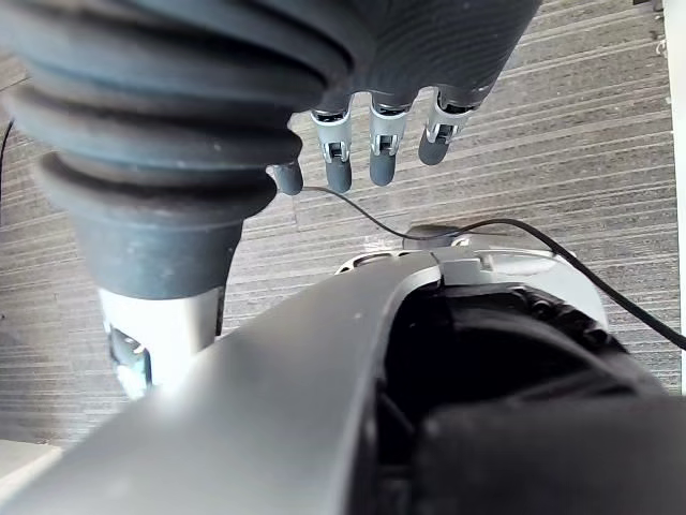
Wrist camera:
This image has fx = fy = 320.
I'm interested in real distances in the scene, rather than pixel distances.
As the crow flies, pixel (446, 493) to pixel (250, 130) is 5.6 cm.
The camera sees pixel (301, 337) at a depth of 4.5 cm.
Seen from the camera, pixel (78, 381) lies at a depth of 88.2 cm.
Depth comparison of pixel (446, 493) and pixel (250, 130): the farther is pixel (250, 130).
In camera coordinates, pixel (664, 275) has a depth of 49.5 cm.
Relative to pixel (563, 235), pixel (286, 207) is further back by 11.8 cm.
